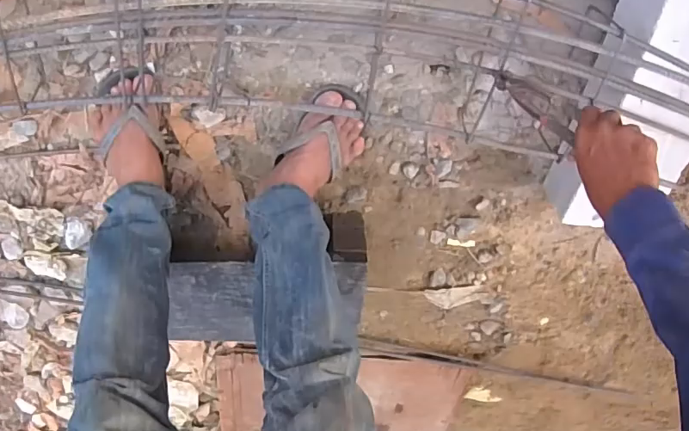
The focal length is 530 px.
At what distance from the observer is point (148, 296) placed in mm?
655

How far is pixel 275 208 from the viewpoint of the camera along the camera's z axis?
2.489ft

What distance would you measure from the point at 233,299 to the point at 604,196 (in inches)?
23.66

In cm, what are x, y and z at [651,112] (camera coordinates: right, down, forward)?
(45.1, -18.2, 68.3)

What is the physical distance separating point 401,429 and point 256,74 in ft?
3.060

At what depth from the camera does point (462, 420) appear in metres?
1.252

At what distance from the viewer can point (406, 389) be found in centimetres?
116.5

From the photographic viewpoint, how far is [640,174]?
1.514 feet

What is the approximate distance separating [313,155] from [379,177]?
14.1 cm

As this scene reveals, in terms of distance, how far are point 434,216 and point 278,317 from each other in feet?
1.355

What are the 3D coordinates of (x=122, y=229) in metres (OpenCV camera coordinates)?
(-0.308, 0.009, 0.696)

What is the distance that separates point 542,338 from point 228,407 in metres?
0.766

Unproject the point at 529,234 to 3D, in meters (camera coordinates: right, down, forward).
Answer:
(0.364, 0.023, 1.002)

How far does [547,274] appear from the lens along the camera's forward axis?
105.5 cm

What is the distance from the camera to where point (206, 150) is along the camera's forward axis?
83.0 cm

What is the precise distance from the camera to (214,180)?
2.836 feet

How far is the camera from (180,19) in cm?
55.0
